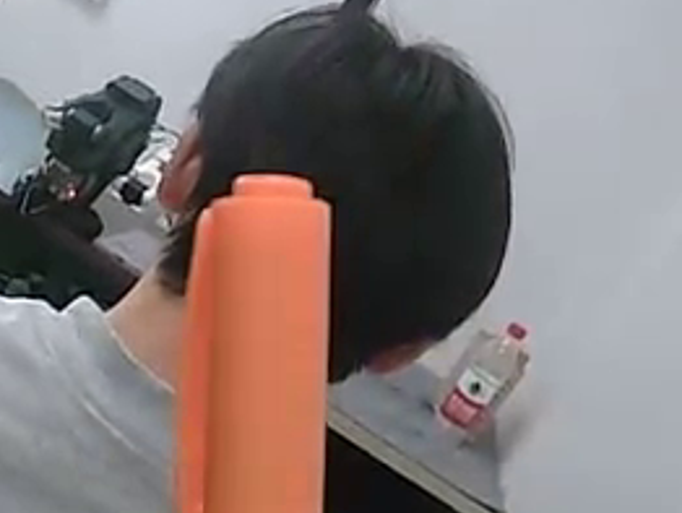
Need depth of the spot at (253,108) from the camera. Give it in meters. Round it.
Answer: Roughly 0.6 metres
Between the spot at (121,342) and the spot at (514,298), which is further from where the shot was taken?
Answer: The spot at (514,298)
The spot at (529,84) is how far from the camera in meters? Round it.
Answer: Roughly 2.0 metres
